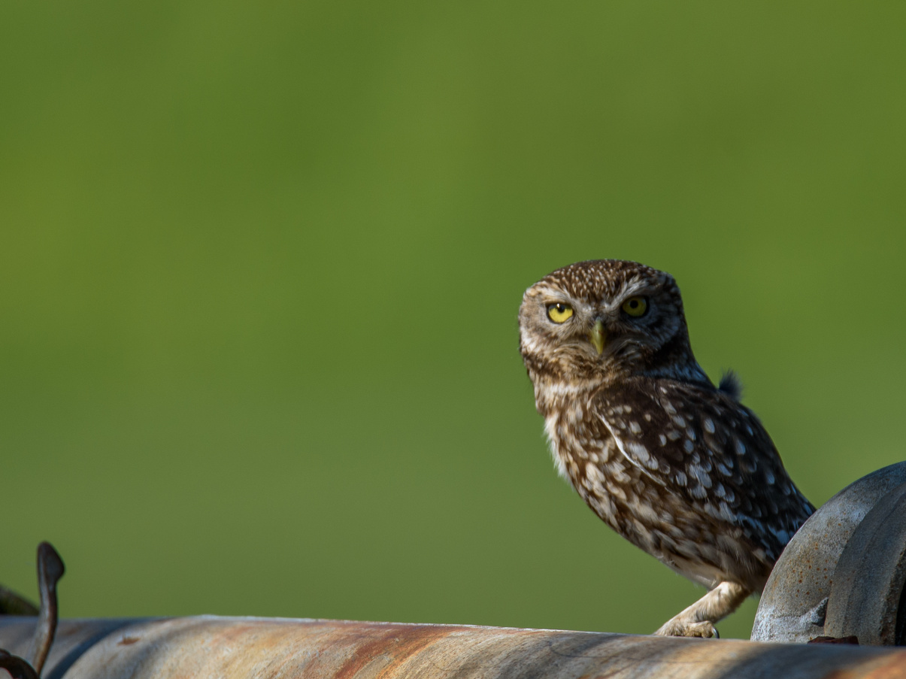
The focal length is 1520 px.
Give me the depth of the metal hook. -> 0.633m
